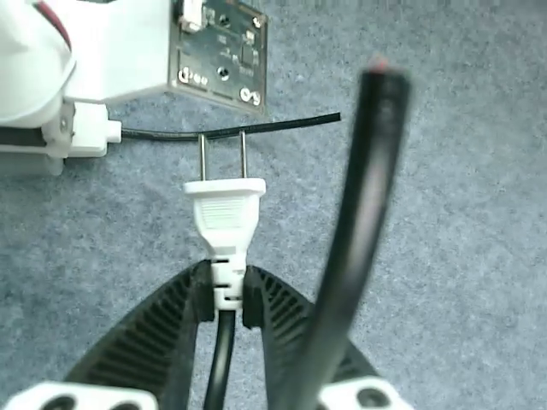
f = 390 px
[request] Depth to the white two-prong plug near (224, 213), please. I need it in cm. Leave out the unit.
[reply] 12.2
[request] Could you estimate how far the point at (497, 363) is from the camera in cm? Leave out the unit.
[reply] 28.2
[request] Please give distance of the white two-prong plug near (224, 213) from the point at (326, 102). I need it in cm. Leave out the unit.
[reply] 17.0
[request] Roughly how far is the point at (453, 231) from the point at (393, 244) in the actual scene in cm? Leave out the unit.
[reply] 5.0
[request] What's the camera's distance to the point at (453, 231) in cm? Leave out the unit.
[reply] 28.2
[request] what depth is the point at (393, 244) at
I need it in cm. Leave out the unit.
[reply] 26.8
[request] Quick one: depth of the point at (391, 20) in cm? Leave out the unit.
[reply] 28.8
